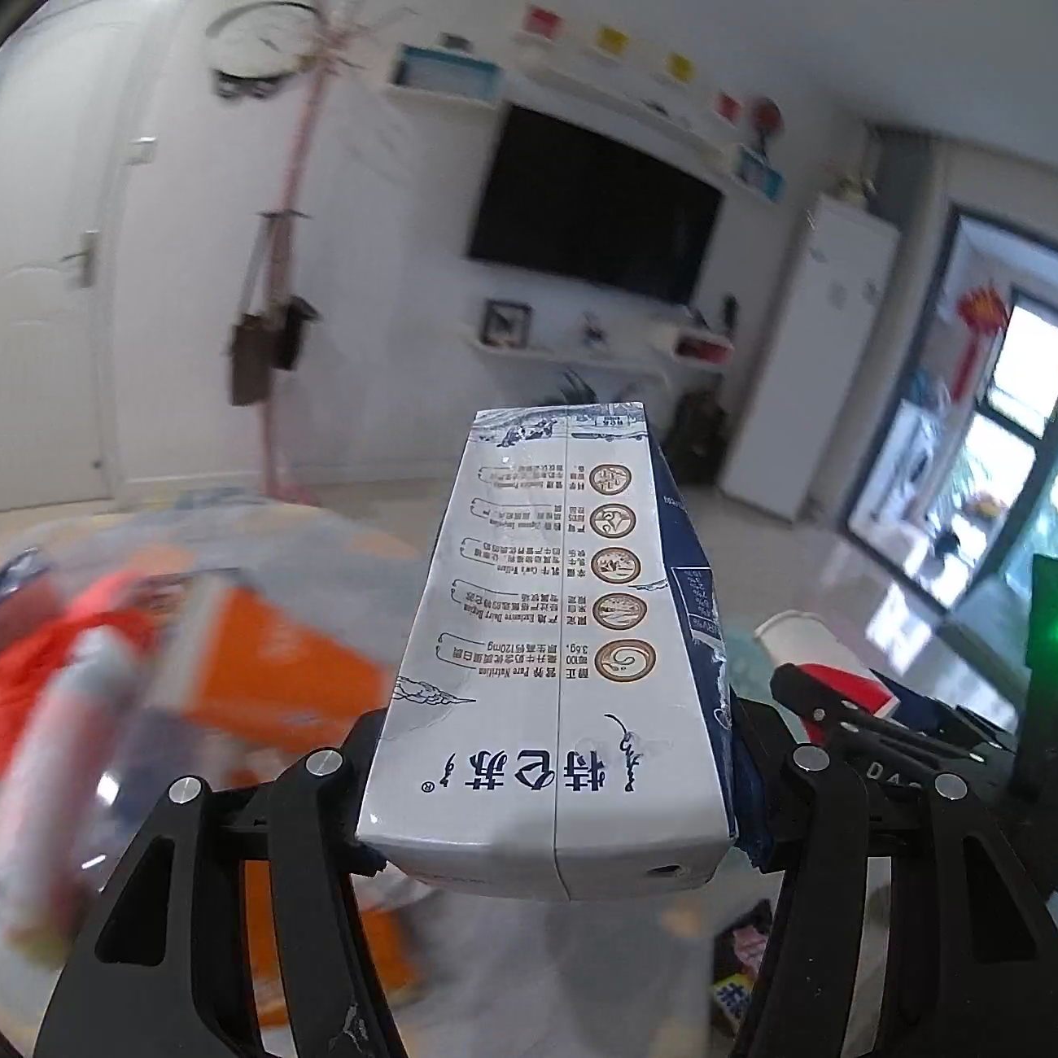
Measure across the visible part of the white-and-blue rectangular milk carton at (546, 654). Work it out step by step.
Real size ≈ 6.0 cm
Edge pixels: (401, 663), (724, 645)
Apparent size = √((724 - 401)² + (663 - 645)²) = 324 px
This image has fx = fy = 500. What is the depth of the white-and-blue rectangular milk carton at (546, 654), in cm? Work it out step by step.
Distance from the camera = focal length × real size / apparent size = 500 × 6.0 / 324 = 9.3 cm
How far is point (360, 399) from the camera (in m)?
1.667
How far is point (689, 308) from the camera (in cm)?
205.8
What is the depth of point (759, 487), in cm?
247.8
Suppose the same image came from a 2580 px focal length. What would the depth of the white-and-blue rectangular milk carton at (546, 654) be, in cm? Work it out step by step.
Distance from the camera = focal length × real size / apparent size = 2580 × 6.0 / 324 = 47.8 cm
